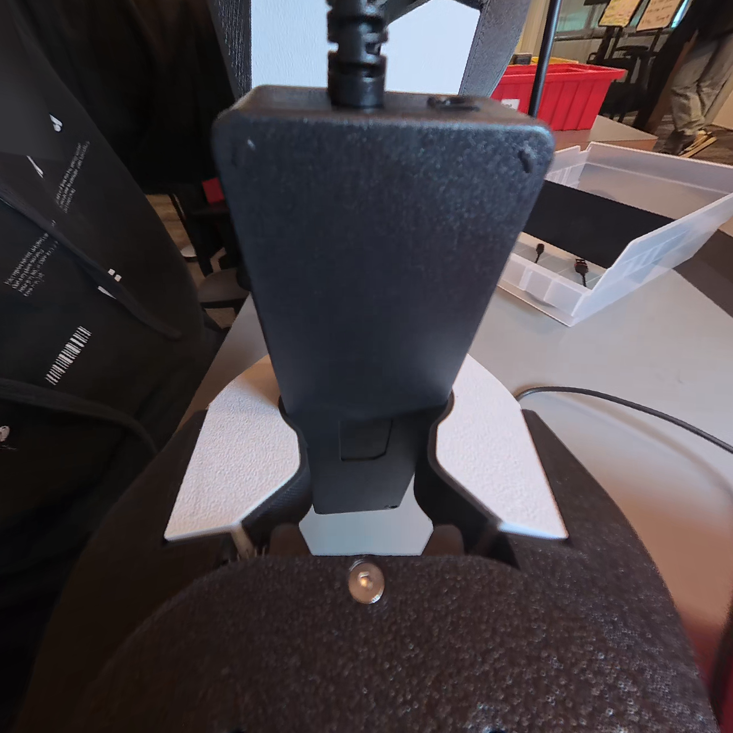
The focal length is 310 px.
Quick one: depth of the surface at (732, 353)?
Approximately 298 mm
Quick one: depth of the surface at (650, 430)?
Approximately 245 mm
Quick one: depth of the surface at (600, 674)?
Approximately 41 mm
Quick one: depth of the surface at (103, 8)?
Approximately 243 mm
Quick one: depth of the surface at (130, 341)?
Approximately 258 mm
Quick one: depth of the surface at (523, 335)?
Approximately 327 mm
